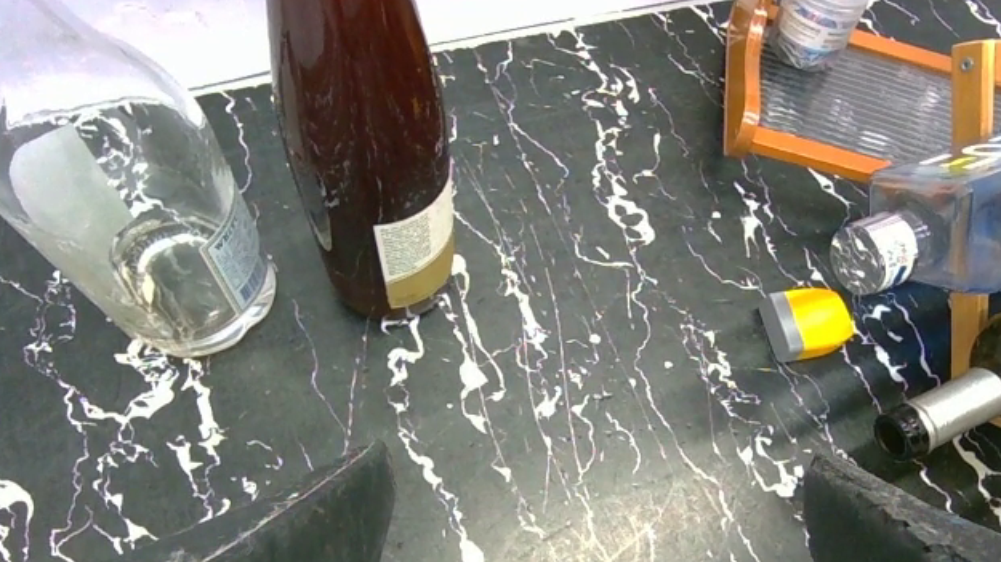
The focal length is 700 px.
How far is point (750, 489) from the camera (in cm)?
41.6
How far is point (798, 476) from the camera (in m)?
0.424
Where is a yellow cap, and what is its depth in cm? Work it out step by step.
Position in the image: (808, 321)
Edge pixels: (767, 332), (848, 311)
Apparent size = √((848 − 767)² + (332 − 311)²) = 84 px
Physical size ≈ 5.5 cm
Distance = focal length × physical size / apparent size = 700 × 5.5 / 84 = 45.8 cm
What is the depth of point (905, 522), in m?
0.101
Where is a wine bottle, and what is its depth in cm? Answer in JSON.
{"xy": [354, 76], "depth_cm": 26.1}
